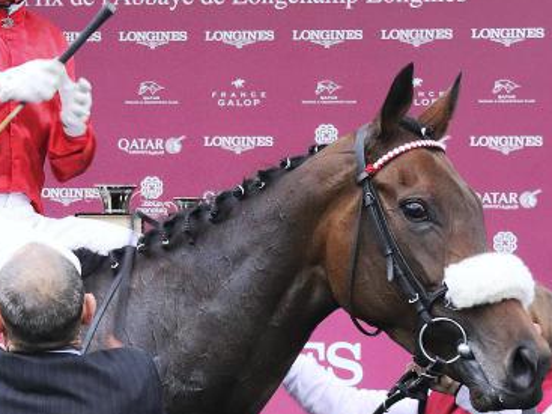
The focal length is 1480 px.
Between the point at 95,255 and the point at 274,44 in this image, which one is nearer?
the point at 95,255

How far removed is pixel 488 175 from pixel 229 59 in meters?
1.11

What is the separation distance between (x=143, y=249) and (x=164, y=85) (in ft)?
7.87

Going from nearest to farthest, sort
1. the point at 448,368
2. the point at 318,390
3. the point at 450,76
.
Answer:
the point at 448,368 < the point at 318,390 < the point at 450,76

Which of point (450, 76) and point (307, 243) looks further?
point (450, 76)

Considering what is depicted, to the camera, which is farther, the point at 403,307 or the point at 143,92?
the point at 143,92

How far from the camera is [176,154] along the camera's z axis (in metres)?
5.90

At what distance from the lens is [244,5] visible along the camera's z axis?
5901 mm

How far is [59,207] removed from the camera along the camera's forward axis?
5895mm

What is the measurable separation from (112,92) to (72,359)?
340 cm

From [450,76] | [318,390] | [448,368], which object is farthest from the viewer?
[450,76]

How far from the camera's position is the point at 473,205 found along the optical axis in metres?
3.30

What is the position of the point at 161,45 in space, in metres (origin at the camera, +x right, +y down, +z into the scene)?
(-0.46, -0.64, 5.92)

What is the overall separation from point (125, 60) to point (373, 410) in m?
2.45

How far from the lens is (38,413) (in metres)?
2.57

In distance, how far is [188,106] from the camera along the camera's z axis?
591 centimetres

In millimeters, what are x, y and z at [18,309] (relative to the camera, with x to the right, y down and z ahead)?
(-456, 181, 2591)

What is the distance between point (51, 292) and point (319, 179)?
98 centimetres

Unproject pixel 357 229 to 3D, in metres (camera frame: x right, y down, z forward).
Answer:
(0.18, 0.05, 3.31)

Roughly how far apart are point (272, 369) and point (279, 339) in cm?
7

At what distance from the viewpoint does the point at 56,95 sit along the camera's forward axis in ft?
12.7

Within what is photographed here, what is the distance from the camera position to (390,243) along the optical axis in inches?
129

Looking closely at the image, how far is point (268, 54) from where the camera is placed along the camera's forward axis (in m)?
5.91
